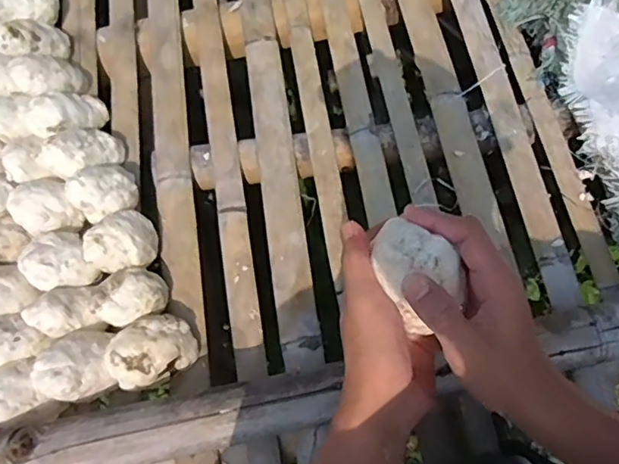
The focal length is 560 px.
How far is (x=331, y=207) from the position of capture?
691 mm

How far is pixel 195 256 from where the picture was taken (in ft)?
2.197

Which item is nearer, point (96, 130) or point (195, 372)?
point (195, 372)

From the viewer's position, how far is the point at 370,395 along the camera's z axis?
0.358 m

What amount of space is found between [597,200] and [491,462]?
1.129ft

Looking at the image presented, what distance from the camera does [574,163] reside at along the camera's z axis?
70.2cm

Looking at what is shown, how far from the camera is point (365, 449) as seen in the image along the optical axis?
1.143 feet

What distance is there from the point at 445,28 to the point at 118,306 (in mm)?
576

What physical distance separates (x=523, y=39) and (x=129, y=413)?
0.693 meters

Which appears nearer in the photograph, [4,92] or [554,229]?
[554,229]

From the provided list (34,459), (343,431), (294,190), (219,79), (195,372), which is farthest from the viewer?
(219,79)

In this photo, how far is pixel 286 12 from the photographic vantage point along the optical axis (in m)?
0.826

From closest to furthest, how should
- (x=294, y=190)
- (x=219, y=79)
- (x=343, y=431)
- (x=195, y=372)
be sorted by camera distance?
(x=343, y=431)
(x=195, y=372)
(x=294, y=190)
(x=219, y=79)

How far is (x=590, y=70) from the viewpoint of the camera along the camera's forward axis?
0.728 meters

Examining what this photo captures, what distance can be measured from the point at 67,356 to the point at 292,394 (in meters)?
0.225

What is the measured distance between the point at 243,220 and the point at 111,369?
22.4 centimetres

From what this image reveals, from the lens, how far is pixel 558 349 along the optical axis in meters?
0.531

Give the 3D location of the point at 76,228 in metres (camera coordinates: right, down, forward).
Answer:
(-0.271, -0.004, 0.674)

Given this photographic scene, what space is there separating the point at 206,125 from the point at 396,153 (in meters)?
0.251

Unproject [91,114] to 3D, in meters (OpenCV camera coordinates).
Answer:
(-0.277, -0.149, 0.732)

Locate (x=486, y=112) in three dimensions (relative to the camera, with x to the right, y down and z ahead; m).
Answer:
(0.238, -0.160, 0.739)

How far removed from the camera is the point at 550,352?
52.9cm

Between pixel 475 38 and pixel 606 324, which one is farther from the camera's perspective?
pixel 475 38
